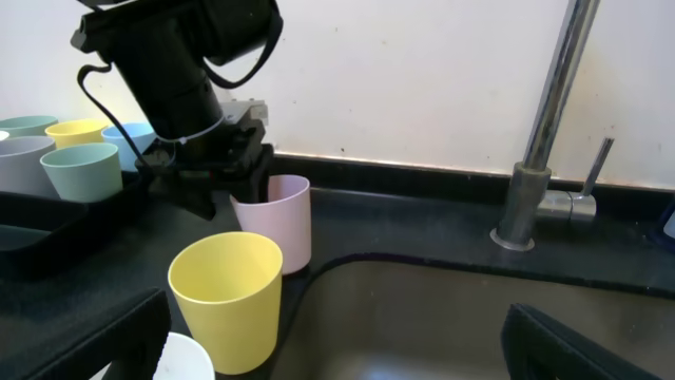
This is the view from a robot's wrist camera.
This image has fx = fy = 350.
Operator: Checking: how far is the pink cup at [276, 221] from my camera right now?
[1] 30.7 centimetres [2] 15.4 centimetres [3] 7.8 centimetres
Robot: 1
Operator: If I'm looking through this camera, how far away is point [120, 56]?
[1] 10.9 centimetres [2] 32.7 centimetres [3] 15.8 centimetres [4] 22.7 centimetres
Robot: 4
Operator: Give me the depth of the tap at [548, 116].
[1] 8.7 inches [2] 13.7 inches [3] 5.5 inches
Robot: 2
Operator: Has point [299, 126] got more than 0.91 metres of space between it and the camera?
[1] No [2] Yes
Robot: 1
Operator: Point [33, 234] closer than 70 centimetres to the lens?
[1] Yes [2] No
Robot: 1
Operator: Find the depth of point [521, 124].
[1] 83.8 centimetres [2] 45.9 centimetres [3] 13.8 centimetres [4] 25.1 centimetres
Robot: 2
